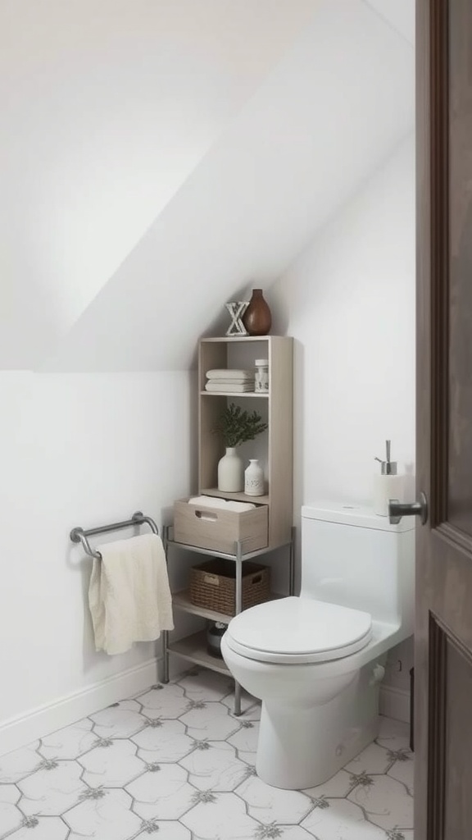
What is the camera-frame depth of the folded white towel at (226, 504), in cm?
289.5
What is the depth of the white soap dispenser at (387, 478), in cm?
257.2
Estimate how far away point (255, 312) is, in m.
2.938
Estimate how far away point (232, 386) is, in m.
2.949
